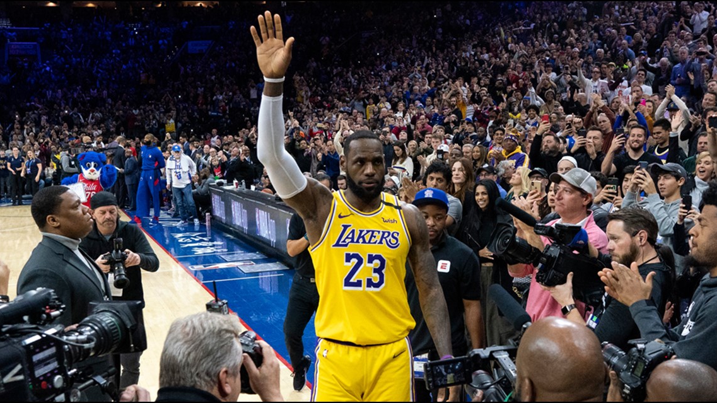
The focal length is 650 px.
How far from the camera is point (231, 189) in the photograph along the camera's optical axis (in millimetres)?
13405

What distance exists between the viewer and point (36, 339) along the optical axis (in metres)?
2.25

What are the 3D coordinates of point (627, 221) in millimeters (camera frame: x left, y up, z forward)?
(-1451, -106, 3489)

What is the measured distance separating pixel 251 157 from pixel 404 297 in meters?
13.3

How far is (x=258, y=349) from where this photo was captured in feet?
7.88

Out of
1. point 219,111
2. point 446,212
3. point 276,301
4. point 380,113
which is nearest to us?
point 446,212

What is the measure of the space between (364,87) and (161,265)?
12.4m

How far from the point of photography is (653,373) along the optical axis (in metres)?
2.14

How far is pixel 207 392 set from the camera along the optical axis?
2.05 metres

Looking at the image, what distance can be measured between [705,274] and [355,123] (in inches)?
474

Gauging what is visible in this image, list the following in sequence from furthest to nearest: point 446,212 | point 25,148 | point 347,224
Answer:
point 25,148, point 446,212, point 347,224

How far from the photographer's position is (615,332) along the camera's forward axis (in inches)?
127

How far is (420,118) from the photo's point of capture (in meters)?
13.3

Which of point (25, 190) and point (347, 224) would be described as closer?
point (347, 224)

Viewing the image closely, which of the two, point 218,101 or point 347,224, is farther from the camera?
point 218,101

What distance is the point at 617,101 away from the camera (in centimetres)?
1056

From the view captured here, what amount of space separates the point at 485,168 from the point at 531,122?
14.5 feet

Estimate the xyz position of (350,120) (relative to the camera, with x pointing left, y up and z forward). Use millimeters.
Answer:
(195, 1916, 15328)

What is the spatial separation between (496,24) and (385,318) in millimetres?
20411

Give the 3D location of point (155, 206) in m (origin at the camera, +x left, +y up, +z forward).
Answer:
(4.99, -0.12, 15.87)

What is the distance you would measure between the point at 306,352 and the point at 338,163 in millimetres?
7205

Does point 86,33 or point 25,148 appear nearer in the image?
point 25,148

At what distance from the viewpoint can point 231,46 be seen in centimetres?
2979
